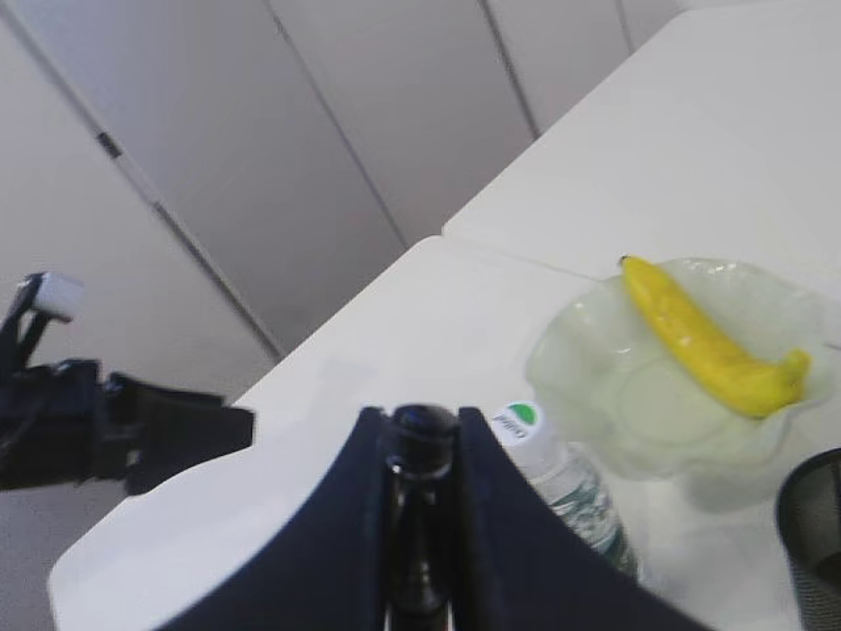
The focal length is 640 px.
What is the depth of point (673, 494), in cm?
46.9
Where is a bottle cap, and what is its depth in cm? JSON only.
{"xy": [518, 422], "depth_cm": 34.3}
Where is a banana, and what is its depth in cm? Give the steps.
Pixel: (704, 343)
Endpoints: (629, 299), (799, 399)
Size in pixels = √((799 - 629)² + (399 - 299)²) = 197 px
True size ≈ 16.3 cm
Depth = focal length × true size / size in pixels = 640 × 16.3 / 197 = 53.0 cm
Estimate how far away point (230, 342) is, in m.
1.389
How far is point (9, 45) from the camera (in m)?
1.041
